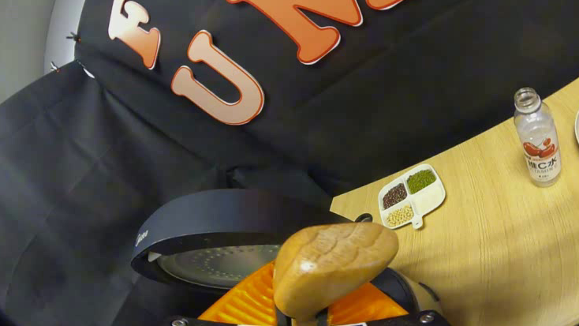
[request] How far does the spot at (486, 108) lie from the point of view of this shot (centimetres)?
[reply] Maybe 45.5cm.
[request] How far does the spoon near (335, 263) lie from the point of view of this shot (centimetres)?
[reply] Maybe 8.1cm.
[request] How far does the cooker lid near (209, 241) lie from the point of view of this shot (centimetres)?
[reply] Maybe 14.4cm.
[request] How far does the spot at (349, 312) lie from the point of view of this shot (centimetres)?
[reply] Maybe 8.9cm.
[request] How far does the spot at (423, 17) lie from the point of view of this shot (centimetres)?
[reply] Maybe 37.1cm.
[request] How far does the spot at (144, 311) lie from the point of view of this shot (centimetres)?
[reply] Maybe 71.3cm.
